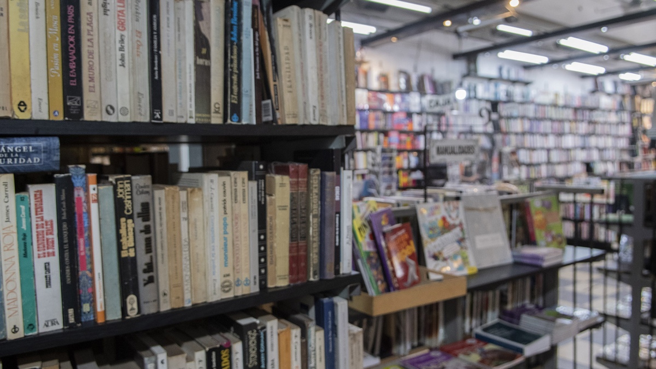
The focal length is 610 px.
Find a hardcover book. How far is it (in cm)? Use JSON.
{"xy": [445, 238], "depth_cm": 187.9}
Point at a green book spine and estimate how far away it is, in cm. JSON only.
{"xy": [26, 262], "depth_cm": 96.6}
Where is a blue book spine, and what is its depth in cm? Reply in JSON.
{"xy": [82, 242], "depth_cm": 99.8}
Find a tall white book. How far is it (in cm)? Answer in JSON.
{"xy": [46, 257], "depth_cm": 97.8}
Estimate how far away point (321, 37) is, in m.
1.21
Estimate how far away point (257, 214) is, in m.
1.16
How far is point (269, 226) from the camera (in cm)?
117.5
